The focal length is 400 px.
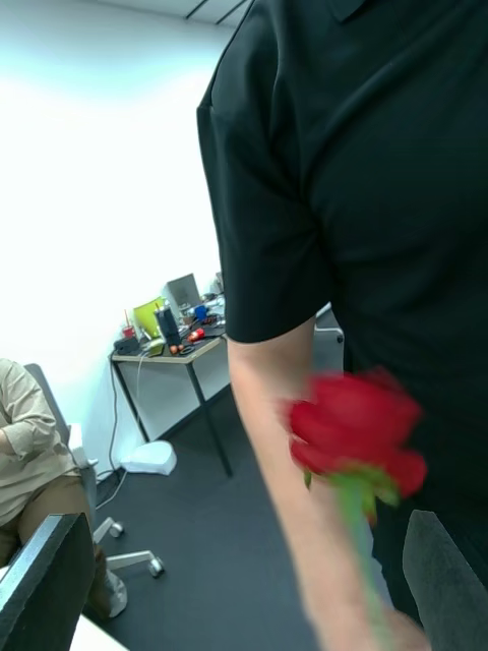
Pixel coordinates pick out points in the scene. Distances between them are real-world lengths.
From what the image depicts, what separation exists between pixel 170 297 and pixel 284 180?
238.2 centimetres

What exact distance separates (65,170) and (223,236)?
2258mm

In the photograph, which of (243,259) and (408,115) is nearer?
(408,115)

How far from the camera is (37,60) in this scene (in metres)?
2.136

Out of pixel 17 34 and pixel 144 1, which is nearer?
pixel 17 34

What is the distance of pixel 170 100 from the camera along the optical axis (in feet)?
9.049

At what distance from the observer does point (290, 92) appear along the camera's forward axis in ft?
0.848

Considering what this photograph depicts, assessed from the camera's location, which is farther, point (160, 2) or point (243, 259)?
point (160, 2)

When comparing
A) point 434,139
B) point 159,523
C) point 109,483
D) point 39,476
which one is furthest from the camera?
point 109,483

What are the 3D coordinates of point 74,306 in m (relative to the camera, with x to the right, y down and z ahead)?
(-0.911, -0.112, 2.215)

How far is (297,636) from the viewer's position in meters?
1.185

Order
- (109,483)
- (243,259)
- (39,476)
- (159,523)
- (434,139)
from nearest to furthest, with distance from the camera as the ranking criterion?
1. (434,139)
2. (243,259)
3. (39,476)
4. (159,523)
5. (109,483)

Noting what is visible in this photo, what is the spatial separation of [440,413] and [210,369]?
8.559ft

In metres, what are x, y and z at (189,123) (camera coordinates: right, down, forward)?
(-0.356, -1.472, 2.876)

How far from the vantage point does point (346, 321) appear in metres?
0.343

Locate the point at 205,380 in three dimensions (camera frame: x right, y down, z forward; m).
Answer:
(-0.234, 0.384, 2.848)

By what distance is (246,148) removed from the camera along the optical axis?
0.286 metres

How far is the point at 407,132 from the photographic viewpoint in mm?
232

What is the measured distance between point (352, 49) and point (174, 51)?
316.9cm

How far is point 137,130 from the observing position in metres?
2.557

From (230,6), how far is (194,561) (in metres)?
3.649

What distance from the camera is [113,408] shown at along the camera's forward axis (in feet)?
7.723

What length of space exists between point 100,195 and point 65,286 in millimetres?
591
